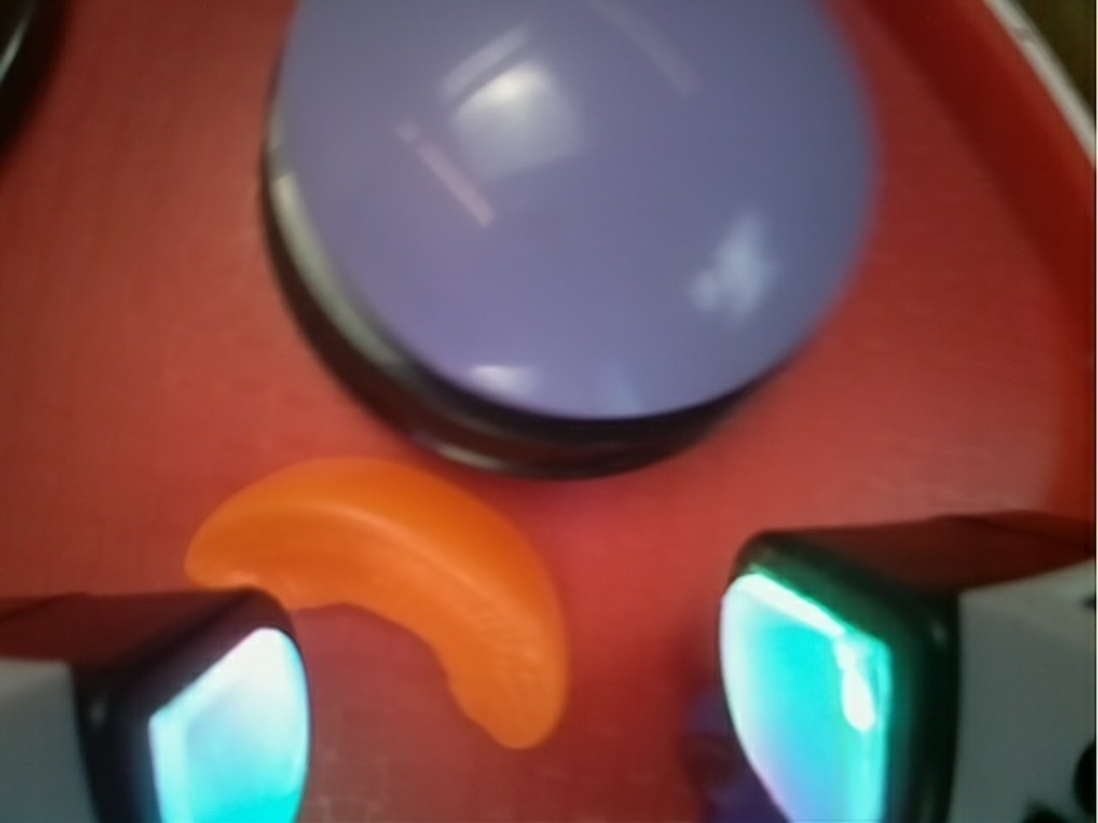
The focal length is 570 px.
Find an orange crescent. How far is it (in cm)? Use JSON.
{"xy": [404, 582], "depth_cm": 8.0}
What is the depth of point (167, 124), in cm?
8.7
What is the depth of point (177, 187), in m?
0.09
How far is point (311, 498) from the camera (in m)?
0.08
